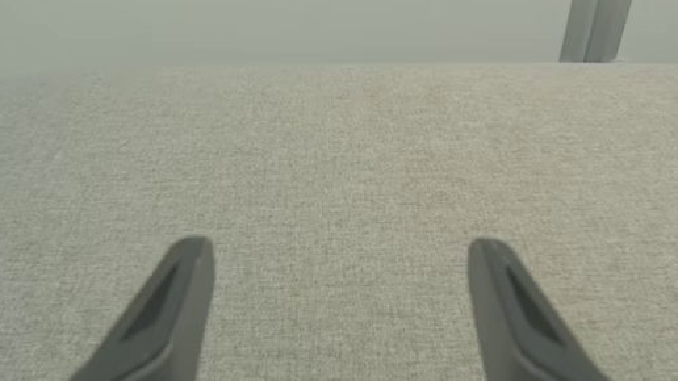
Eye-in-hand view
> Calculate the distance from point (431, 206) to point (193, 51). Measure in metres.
0.525
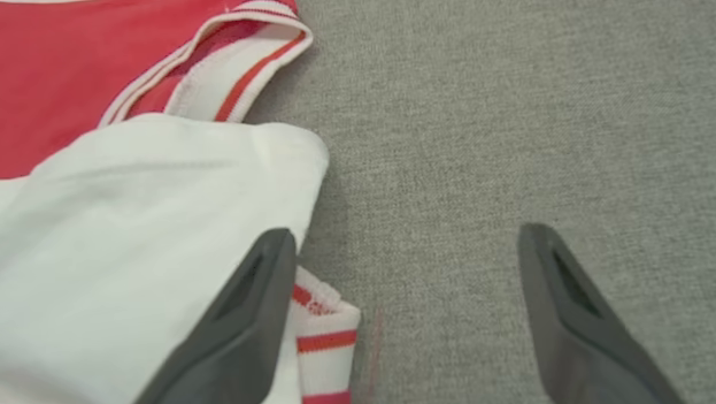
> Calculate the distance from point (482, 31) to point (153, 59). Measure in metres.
0.123
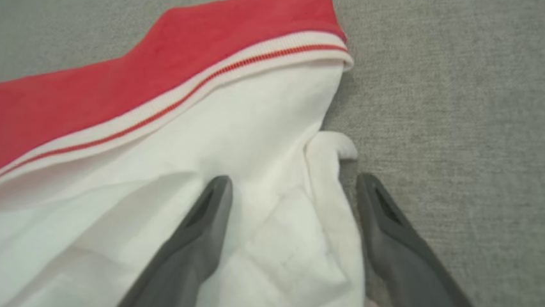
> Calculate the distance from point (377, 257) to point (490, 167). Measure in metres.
0.053
